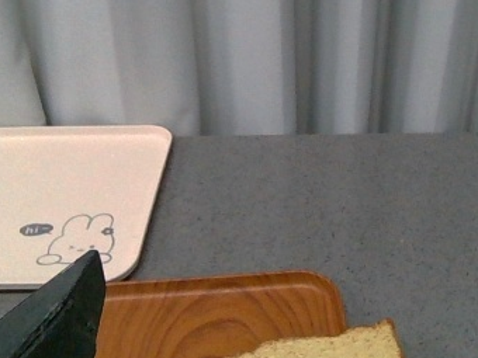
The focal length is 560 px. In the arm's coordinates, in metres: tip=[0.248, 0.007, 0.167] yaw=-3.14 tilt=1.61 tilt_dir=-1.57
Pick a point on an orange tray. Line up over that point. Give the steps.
Orange tray: at (180, 344)
Where the gripper would land: below the image
Gap right in the image ≈ -0.093 m
Gap up in the image ≈ 0.226 m
Image right, in the arm's axes = (cos(yaw), sin(yaw)) = (cos(-3.14), sin(-3.14)) = (-1.000, -0.002)
Image up, in the arm's axes = (-sin(yaw), cos(yaw)) = (0.002, -1.000)
Move = gap right × image right + gap up × image up = -0.093 × (-1.000, -0.002) + 0.226 × (0.002, -1.000) = (0.093, -0.226) m
New position = tip + move = (0.248, 0.007) + (0.093, -0.226) = (0.341, -0.219) m
Length of the move = √(0.093² + (-0.226)²) = 0.244 m
Already lined up (within 0.02 m)? 0.244 ≥ 0.02, so no
